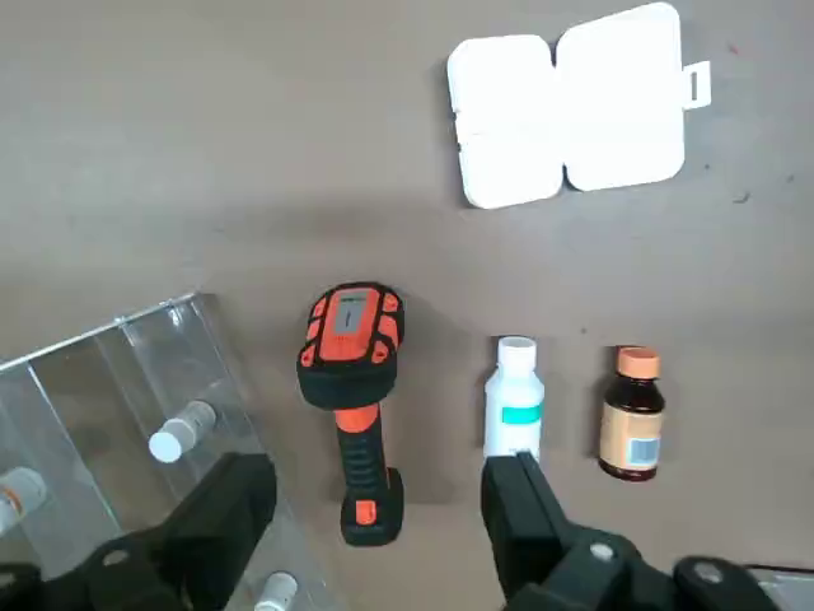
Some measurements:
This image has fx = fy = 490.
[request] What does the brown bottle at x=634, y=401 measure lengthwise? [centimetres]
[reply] 10.2
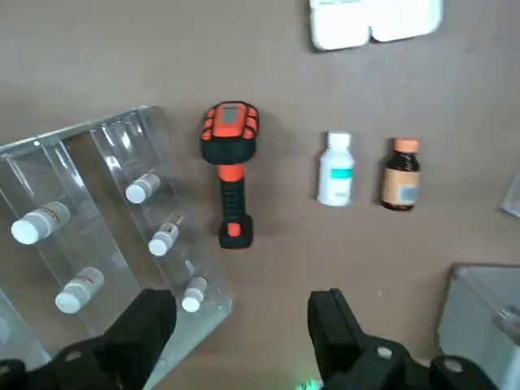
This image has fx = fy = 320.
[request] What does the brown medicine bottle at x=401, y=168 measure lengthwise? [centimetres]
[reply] 10.1
